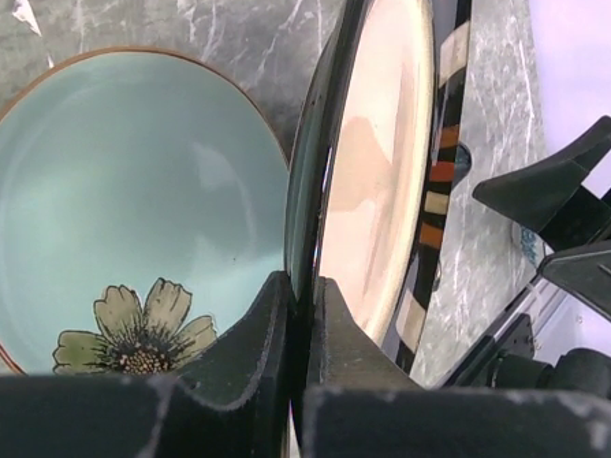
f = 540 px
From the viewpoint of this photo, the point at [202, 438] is 4.6 centimetres away.
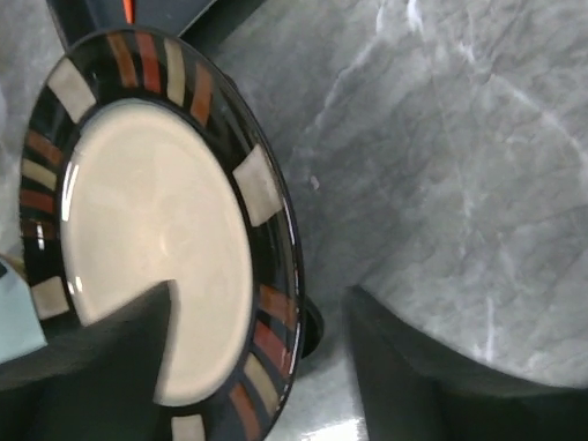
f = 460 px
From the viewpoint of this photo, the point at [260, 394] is 18.5 centimetres away.
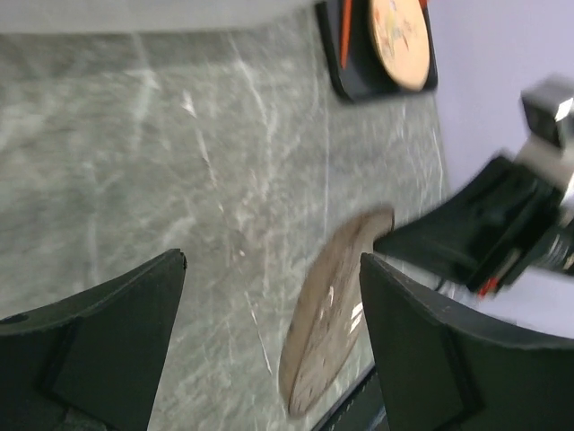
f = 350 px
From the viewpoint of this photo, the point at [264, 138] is 41.0 centimetres away.
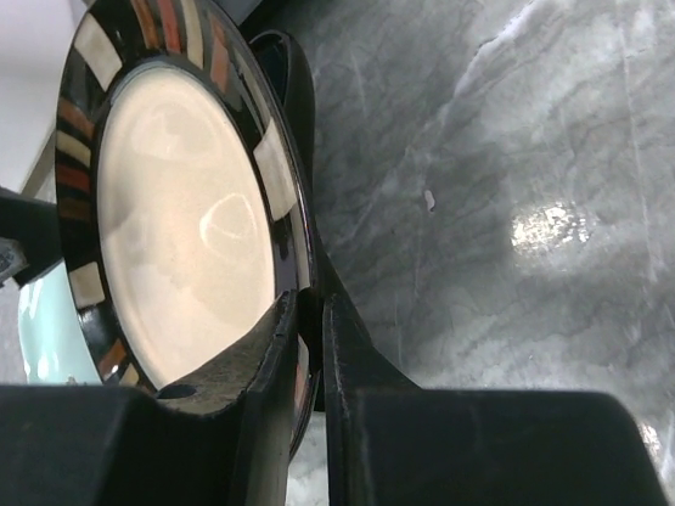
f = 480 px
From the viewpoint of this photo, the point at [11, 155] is 40.8 centimetres away.
